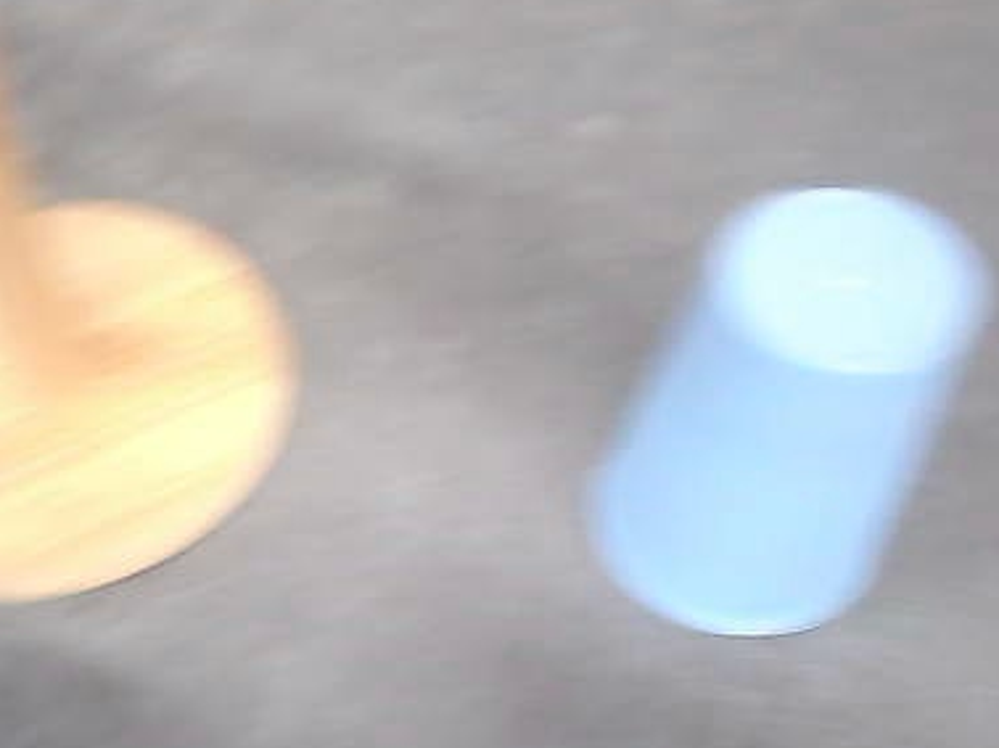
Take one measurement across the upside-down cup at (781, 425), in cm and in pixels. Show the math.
Physical span ≈ 12.7 cm
Endpoints: (686, 625), (890, 196)
Span in the image = √((890 - 686)² + (625 - 196)²) = 475 px
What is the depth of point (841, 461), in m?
0.291
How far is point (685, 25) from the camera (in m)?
0.483
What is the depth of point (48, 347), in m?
0.358
